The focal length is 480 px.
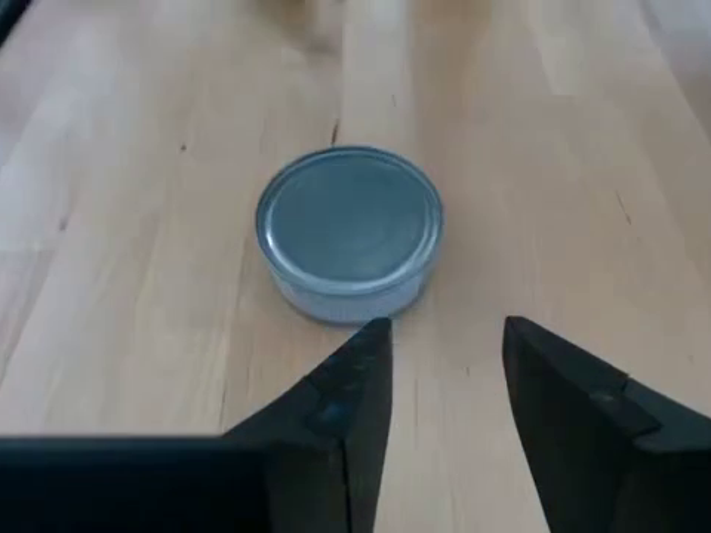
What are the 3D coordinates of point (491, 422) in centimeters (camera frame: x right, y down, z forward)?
(5.8, 6.6, 20.0)

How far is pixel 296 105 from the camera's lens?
312 mm

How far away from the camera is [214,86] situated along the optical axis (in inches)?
12.75

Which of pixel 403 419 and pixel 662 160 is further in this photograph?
pixel 662 160

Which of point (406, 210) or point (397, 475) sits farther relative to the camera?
point (406, 210)

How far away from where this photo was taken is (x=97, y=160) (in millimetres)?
289

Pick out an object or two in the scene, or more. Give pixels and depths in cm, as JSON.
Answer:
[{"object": "tin", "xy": [350, 230], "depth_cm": 21.3}]

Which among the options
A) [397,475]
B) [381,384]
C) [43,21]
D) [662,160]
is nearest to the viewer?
[381,384]

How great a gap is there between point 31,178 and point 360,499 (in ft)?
0.948

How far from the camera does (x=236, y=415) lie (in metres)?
0.207

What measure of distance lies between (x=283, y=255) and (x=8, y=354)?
0.435 ft

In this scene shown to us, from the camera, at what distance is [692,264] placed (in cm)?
23.8

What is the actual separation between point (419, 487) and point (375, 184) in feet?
0.430

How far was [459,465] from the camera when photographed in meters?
0.191

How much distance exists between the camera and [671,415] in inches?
2.34

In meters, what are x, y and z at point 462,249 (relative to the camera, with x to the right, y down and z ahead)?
(0.056, -0.009, 0.248)

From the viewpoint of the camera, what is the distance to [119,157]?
0.290 meters

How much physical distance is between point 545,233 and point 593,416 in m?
0.205
